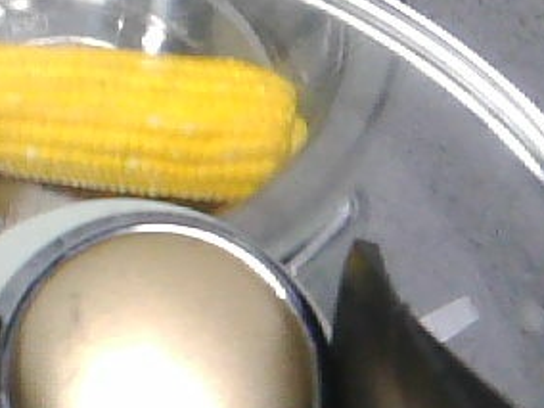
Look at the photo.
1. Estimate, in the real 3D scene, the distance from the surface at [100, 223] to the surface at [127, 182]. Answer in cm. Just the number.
19.9
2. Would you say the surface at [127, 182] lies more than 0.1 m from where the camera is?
Yes
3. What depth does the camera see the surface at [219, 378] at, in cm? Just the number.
11.0
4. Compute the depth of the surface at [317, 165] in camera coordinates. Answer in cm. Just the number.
28.8
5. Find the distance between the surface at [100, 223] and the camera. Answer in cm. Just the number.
11.3
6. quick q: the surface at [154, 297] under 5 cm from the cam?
No
